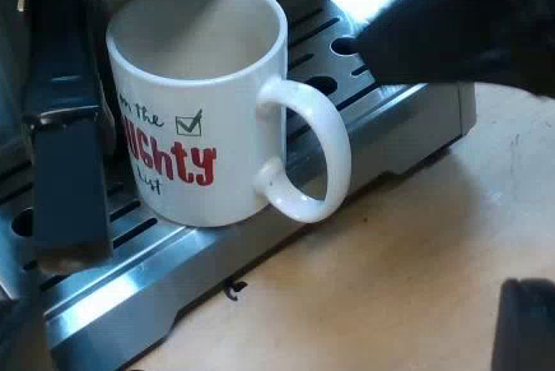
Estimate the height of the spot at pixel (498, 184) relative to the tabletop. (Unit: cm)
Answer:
About 0 cm
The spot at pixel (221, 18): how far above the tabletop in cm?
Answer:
About 13 cm
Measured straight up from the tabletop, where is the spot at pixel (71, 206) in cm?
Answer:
About 19 cm
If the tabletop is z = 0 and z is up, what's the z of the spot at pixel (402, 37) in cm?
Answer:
About 20 cm
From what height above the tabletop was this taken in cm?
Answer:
About 35 cm
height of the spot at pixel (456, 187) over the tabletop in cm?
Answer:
About 0 cm
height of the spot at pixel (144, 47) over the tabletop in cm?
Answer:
About 13 cm
